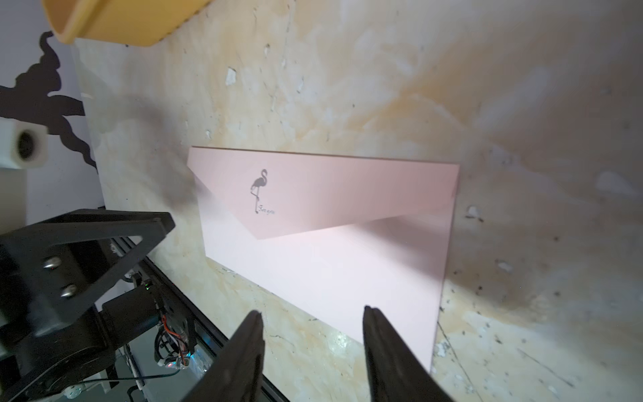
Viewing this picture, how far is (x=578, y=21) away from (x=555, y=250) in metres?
0.072

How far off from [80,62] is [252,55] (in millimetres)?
426

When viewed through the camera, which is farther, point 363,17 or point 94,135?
point 94,135

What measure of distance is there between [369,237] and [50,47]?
2.132 feet

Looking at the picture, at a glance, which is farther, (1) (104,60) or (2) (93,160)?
(2) (93,160)

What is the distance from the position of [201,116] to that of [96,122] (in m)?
0.340

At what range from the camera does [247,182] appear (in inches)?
7.20

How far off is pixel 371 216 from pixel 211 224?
0.174 meters

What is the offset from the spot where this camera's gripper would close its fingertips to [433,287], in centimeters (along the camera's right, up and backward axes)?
(6.0, 0.6, -1.8)

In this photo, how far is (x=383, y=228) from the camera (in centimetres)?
12.2

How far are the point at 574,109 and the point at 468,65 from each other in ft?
0.118

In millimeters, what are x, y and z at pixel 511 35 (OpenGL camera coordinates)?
(70, 52, -79)

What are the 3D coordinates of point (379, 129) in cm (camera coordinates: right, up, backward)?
(3.3, 3.0, -11.3)

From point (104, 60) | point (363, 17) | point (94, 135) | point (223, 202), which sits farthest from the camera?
point (94, 135)

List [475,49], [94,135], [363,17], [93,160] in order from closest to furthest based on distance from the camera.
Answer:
1. [475,49]
2. [363,17]
3. [94,135]
4. [93,160]

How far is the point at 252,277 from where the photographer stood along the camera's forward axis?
0.681 feet

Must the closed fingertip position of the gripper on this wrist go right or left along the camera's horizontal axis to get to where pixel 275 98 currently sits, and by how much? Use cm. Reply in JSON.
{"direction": "left", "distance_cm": 2.6}

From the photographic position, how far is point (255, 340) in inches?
2.98

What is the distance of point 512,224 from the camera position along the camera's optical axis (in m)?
0.090

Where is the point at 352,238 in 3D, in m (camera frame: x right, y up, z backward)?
(0.023, -0.025, -0.135)

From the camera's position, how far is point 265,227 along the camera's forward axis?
0.595ft

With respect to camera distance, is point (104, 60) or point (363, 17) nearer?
point (363, 17)

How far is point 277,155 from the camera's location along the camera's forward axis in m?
0.157

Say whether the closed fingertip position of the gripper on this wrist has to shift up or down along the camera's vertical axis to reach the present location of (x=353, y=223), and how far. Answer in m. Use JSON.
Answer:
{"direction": "up", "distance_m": 0.034}

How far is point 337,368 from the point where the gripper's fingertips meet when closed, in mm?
101

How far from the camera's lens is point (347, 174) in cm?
12.8

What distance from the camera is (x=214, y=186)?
212mm
